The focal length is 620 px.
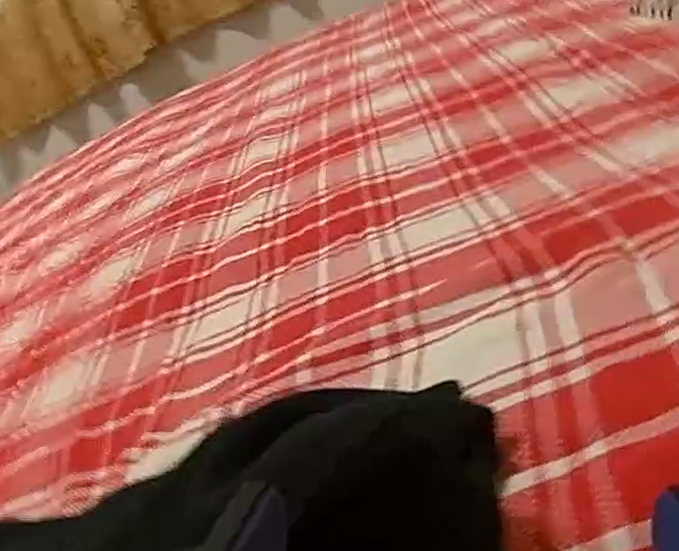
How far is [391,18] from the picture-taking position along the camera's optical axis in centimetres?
113.7

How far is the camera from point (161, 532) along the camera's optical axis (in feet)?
0.692

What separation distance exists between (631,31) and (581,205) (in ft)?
1.250

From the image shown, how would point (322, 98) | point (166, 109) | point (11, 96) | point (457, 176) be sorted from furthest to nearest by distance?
point (11, 96), point (166, 109), point (322, 98), point (457, 176)

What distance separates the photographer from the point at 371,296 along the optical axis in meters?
0.350

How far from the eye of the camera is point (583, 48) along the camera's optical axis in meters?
0.583

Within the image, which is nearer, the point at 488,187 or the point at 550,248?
the point at 550,248

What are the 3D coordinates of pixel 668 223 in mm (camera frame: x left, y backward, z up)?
(-152, -259, 27)

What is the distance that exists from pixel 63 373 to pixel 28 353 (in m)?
0.107

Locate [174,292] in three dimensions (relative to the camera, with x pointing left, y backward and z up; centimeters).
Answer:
(13.9, -50.3, -1.2)

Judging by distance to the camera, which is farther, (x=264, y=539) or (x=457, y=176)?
(x=457, y=176)

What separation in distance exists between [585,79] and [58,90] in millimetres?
2264

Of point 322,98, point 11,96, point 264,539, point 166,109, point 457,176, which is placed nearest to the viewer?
point 264,539

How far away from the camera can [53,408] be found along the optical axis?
0.438 meters

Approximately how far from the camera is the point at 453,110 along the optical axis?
1.876 feet

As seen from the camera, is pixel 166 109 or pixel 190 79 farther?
pixel 190 79

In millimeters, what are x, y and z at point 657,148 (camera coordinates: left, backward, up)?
(-198, -349, 85)

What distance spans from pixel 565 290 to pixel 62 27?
240.5 centimetres

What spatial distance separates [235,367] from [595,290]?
20.9 centimetres

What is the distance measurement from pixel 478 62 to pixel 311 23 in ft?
5.554

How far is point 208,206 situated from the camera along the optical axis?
63.6 centimetres

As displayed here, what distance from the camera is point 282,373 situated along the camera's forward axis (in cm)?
30.3

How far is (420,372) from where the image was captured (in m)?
0.257
